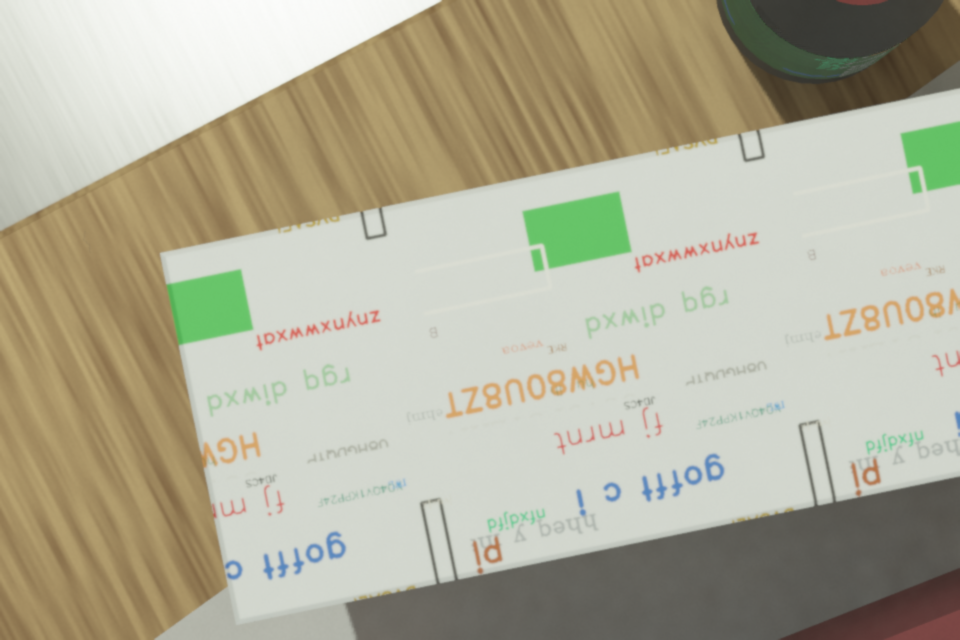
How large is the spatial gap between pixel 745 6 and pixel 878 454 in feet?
0.776

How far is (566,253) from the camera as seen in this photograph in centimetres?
51.1

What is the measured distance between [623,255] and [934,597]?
0.260 m

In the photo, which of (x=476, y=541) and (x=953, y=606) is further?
(x=953, y=606)

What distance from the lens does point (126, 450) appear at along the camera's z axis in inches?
30.96

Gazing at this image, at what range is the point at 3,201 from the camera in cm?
153.2

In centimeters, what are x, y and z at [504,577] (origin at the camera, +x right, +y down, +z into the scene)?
(0.6, 6.0, 78.5)

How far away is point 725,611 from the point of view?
78.5cm

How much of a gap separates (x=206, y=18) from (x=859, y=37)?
33.79 inches

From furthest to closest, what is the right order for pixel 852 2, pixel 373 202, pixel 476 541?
pixel 373 202 > pixel 852 2 > pixel 476 541

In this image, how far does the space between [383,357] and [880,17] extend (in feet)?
0.720

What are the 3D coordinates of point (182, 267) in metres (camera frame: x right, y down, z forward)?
(-0.045, -0.008, 0.511)

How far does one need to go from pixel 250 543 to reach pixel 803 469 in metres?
0.084

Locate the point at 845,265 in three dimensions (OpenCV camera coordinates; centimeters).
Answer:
(5.5, -0.8, 51.1)

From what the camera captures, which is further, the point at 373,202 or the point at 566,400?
the point at 373,202

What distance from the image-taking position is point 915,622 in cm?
71.8

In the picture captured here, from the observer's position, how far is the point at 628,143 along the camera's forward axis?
78.7 centimetres

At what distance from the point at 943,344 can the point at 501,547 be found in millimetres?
73

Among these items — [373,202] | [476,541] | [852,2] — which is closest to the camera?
[476,541]

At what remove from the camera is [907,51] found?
0.788 metres

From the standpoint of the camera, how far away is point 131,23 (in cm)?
153.3

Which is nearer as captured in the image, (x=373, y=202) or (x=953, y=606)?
(x=953, y=606)

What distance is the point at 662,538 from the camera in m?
0.785
